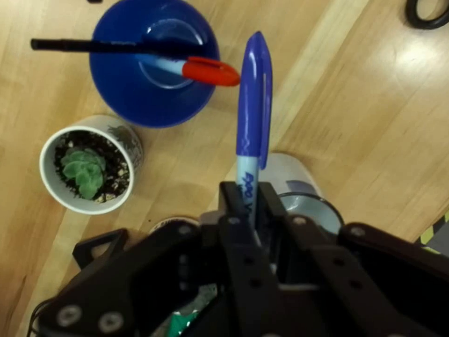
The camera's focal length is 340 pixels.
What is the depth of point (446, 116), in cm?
30.2
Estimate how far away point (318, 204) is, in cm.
23.8
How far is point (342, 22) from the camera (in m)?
0.29
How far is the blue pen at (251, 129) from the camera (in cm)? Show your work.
True span ≈ 1.4 cm
Opposite edges: (237, 129), (269, 131)
Apparent span = sqrt((269 - 237)^2 + (131 - 129)^2) = 32 px
Depth = focal length * true span / apparent span = 340 * 1.4 / 32 = 14.9 cm
